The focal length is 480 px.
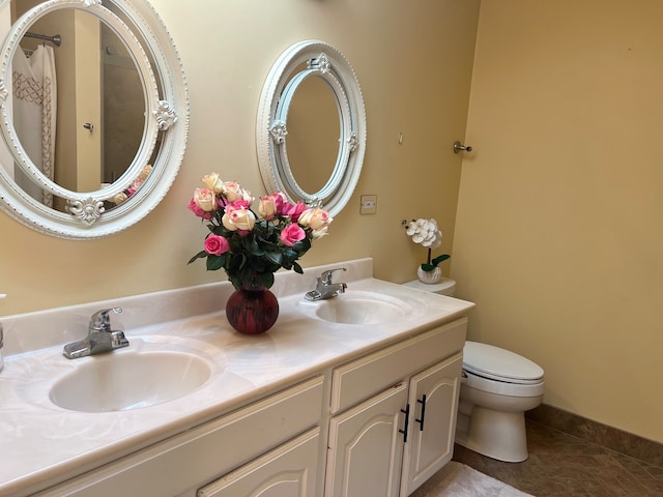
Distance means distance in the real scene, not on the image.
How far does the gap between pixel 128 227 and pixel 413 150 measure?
1.44 m

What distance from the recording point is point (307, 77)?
5.68ft

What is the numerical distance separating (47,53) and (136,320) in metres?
0.70

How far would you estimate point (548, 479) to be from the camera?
2088mm

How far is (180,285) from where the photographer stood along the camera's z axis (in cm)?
145

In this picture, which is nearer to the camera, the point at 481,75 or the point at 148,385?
the point at 148,385

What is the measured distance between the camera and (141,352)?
1.20m

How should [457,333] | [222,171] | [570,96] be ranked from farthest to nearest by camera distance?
[570,96]
[457,333]
[222,171]

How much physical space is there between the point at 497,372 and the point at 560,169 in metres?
1.06

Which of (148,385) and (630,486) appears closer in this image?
(148,385)

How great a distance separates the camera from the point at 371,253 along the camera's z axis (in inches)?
85.1

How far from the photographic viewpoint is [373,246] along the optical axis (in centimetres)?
217

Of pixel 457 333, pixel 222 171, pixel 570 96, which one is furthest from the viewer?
pixel 570 96

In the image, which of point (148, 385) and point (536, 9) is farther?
point (536, 9)

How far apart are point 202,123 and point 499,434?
1.85 metres

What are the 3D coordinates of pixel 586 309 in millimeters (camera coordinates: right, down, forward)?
(1257, 298, 2361)

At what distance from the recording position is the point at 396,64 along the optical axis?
6.90 feet

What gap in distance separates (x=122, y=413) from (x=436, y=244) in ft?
5.77

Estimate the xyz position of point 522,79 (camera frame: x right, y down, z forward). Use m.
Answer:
(0.98, -0.87, 2.47)

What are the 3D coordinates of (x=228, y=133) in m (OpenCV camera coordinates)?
(-0.32, -0.36, 1.51)

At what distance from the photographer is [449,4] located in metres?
2.35

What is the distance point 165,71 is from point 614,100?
6.53 ft

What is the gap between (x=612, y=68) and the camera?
2.21 meters
